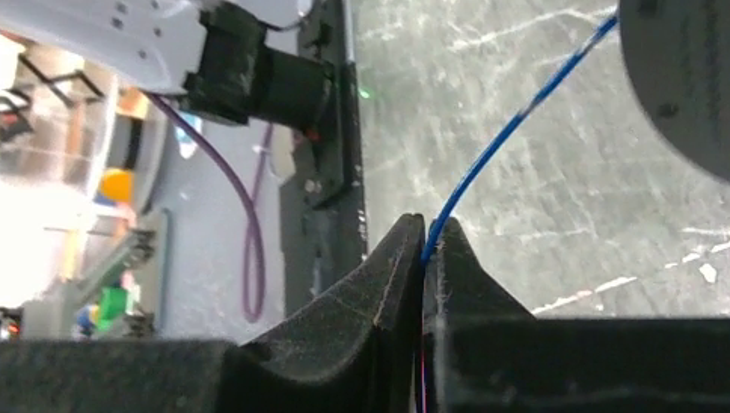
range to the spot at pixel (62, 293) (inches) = 45.0
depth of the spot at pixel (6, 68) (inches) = 109.6
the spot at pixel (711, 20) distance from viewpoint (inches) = 3.3
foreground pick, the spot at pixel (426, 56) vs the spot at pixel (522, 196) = spot at pixel (522, 196)
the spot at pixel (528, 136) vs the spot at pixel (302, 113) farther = spot at pixel (302, 113)
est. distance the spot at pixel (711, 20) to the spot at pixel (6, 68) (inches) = 122.9
